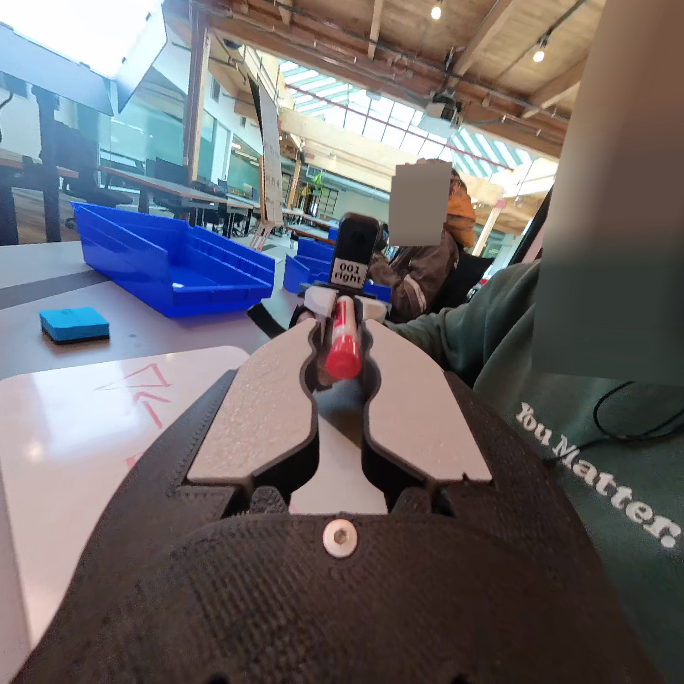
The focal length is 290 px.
The estimated depth of the point at x=188, y=629 from the camera is 40 mm.
Between the point at x=449, y=303 and the point at x=461, y=194, the distance is 389 mm.
The point at x=461, y=194 lies at roughly 1027 mm from the camera.
The point at x=302, y=481 sits 75 mm from the camera.
distance from the point at x=24, y=337 to the point at x=302, y=481 is roughly 397 mm
